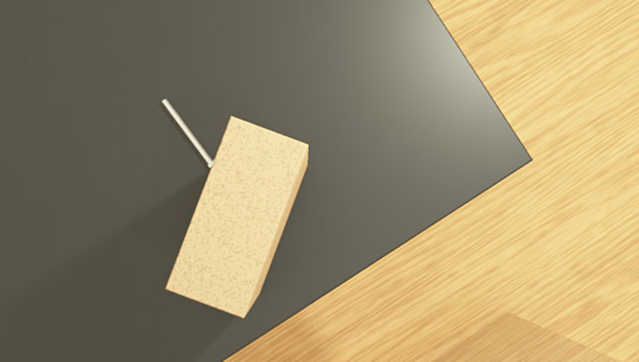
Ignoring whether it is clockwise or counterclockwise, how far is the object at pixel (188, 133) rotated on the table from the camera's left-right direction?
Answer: 53°
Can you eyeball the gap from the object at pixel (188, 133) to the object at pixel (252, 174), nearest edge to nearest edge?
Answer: 1.1 centimetres
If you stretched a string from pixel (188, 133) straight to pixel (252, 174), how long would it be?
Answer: 22.4 centimetres
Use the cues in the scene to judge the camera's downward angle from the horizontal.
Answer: 87°
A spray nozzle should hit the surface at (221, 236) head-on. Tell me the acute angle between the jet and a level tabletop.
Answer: 90°
